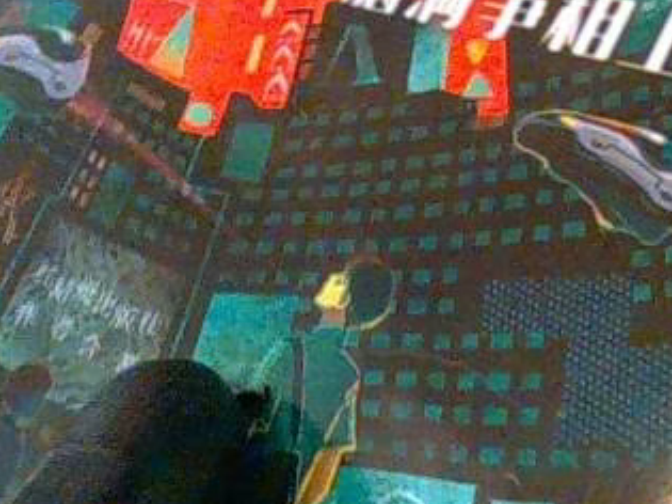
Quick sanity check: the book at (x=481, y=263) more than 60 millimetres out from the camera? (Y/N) Y
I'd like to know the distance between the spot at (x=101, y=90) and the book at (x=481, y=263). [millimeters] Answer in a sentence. I get 73 millimetres.
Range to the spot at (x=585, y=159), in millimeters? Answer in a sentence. It's about 101 millimetres away.
